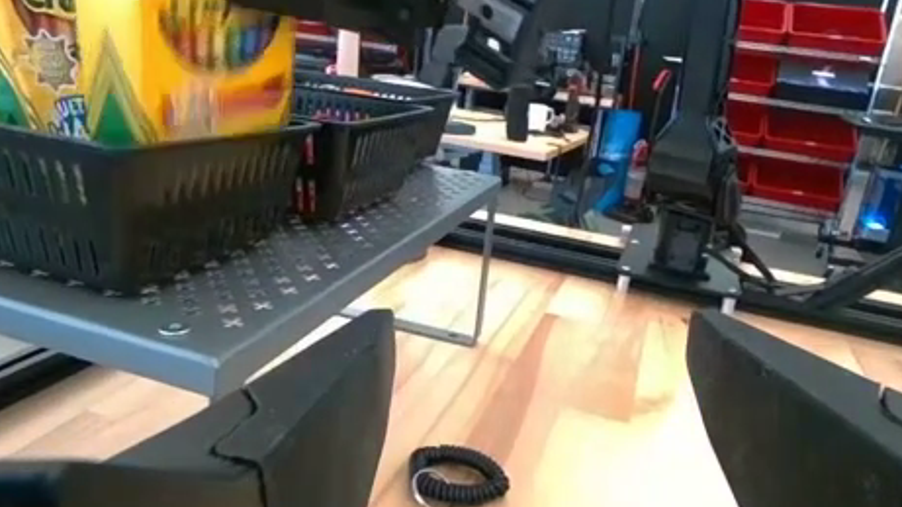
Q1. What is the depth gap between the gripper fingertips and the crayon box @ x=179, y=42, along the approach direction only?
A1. The approach depth from the fingertips to the crayon box @ x=179, y=42 is about 12.3 centimeters.

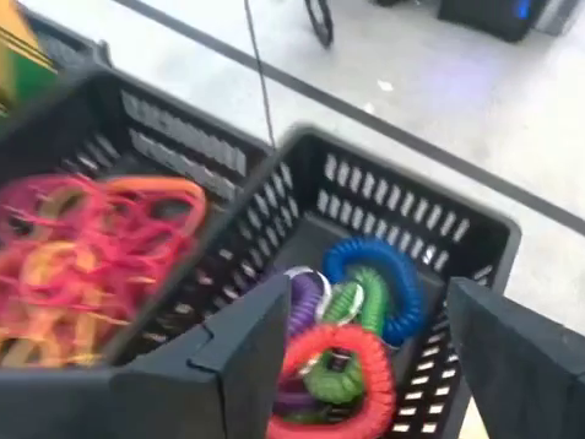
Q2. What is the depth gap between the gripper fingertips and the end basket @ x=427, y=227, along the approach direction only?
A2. The approach depth from the fingertips to the end basket @ x=427, y=227 is about 8.4 centimeters.

